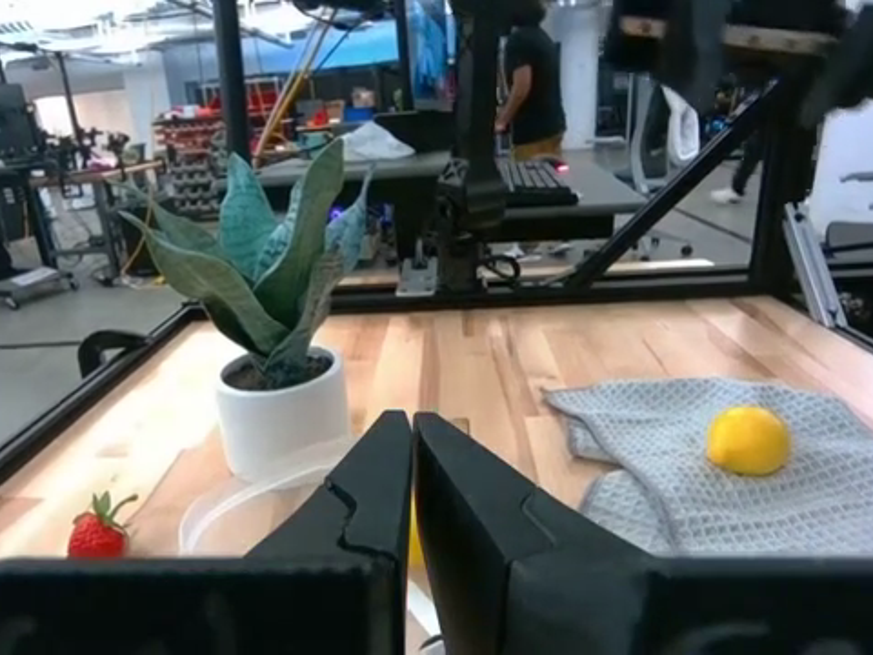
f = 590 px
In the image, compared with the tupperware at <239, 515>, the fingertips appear higher.
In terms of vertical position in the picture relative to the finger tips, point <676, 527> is further down.
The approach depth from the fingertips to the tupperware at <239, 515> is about 20 cm.
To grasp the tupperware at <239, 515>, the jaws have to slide left.
